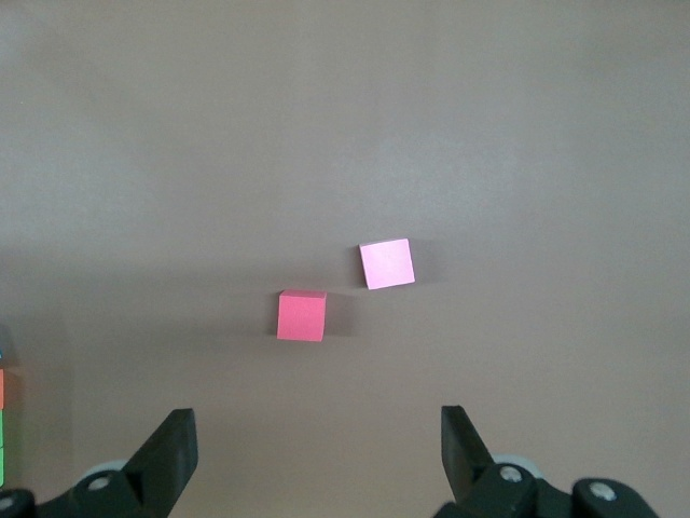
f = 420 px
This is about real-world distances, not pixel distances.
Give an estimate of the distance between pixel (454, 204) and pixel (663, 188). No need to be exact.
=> approx. 30 cm
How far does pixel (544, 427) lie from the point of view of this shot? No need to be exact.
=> approx. 63 cm
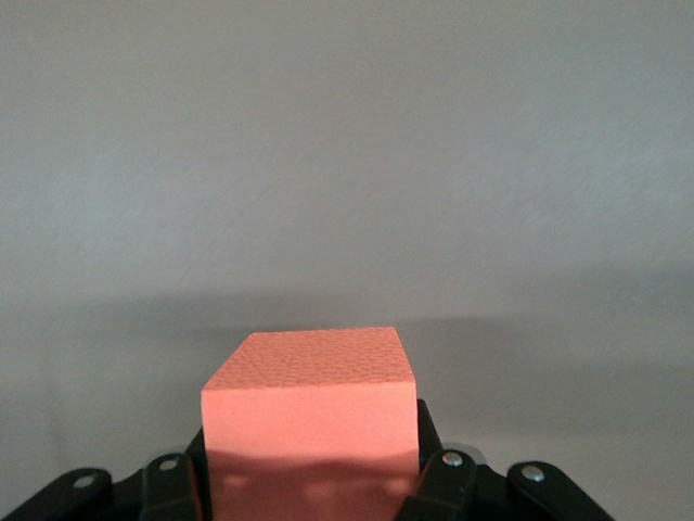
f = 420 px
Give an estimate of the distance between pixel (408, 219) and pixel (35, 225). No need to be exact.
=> approx. 26 cm
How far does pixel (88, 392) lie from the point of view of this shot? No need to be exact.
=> approx. 29 cm
